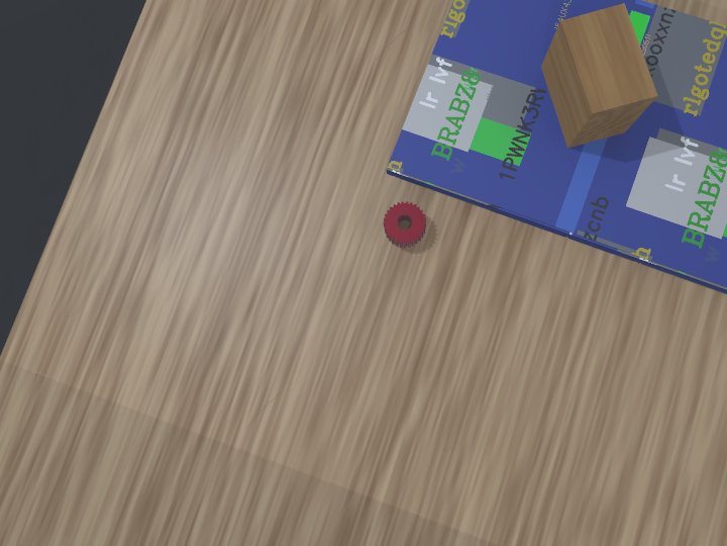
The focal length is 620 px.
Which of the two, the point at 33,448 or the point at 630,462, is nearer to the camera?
the point at 630,462

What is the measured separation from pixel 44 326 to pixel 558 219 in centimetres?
30.4

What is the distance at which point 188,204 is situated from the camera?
0.371 metres

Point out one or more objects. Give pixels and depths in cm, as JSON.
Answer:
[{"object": "book", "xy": [594, 188], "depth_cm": 34.5}, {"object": "gear", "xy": [408, 215], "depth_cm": 34.7}, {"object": "block", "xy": [597, 76], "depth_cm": 30.5}]

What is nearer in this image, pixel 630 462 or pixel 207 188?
pixel 630 462

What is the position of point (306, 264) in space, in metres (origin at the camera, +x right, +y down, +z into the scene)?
(-0.033, -0.005, 0.360)

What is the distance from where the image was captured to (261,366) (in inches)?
13.91

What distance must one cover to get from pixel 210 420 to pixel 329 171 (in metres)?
0.159

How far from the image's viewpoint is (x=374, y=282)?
1.167ft

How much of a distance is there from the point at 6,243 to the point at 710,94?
0.792 metres

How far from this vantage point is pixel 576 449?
334 mm

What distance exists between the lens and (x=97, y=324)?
364 millimetres

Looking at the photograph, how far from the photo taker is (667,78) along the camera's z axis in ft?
1.153

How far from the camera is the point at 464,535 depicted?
33.1 centimetres

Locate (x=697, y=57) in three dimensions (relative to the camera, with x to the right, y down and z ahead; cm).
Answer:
(19.0, -12.2, 35.2)

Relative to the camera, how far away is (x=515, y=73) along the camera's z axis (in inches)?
14.12

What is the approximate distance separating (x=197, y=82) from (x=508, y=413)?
0.270m
